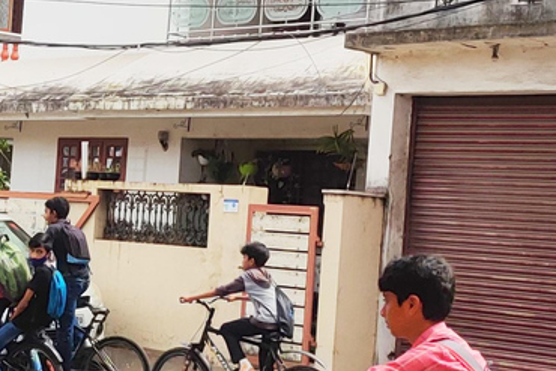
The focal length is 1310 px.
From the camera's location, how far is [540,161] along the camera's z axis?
12183 mm

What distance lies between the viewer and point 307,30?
1755 cm

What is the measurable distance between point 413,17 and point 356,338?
10.6ft

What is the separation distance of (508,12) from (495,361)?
3262 millimetres

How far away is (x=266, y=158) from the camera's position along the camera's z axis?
19.2 meters

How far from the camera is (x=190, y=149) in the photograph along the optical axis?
1892 cm

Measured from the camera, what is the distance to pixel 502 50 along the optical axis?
1235cm

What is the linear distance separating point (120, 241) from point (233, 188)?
2.11m

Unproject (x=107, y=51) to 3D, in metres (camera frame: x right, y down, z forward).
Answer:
(-2.63, -2.06, 20.29)

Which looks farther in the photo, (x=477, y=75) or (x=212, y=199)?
(x=212, y=199)

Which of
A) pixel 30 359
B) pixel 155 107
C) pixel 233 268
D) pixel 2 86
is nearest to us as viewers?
pixel 30 359

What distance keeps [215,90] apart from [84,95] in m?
2.72

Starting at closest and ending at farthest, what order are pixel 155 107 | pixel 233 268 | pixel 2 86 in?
pixel 233 268
pixel 155 107
pixel 2 86

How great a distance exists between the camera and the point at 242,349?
10779 mm

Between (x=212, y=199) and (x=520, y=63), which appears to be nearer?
(x=520, y=63)

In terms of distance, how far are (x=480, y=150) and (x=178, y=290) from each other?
4387 mm

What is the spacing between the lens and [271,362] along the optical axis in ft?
35.1

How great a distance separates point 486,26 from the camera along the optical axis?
39.5 feet

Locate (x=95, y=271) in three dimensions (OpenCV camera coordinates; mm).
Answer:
(-2278, 1068, 16277)

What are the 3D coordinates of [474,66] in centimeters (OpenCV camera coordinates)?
(187, -113, 1260)

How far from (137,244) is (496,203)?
5.13 meters

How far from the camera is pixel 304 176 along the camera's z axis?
1890cm

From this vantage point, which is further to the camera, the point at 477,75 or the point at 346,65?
the point at 346,65
